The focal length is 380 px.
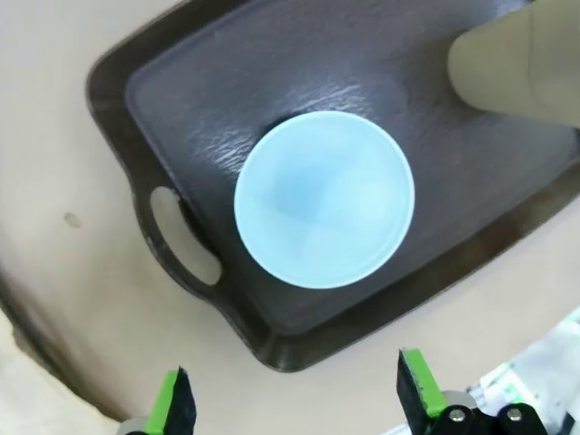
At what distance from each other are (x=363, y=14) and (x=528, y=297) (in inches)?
13.93

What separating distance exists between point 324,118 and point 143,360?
0.255 m

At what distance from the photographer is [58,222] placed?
267mm

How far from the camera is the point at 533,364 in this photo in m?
0.474

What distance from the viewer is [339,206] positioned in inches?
9.98

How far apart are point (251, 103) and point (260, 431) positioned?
0.316 metres

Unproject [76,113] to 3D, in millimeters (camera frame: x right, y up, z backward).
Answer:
(-159, 79, -251)

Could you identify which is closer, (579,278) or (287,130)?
(287,130)

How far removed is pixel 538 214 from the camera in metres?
0.325

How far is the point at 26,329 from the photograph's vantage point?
28.1 centimetres

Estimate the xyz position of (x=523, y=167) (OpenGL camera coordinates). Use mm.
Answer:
(232, 50, -331)

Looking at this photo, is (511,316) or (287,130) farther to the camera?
(511,316)

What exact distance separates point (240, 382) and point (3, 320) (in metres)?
0.225

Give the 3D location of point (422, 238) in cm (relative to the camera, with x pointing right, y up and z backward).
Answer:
(11.8, -1.8, -32.7)

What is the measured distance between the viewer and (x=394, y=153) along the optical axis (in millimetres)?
245

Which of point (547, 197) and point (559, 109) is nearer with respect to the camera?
point (559, 109)

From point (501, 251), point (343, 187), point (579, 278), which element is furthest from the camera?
point (579, 278)

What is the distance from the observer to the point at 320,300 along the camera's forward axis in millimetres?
324

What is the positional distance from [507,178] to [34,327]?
0.464 meters

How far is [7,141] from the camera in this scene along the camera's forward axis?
24.3 cm

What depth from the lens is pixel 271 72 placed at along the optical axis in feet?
0.888

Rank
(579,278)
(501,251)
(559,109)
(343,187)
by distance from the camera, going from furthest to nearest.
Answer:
1. (579,278)
2. (501,251)
3. (343,187)
4. (559,109)

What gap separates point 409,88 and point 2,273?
37.9 centimetres
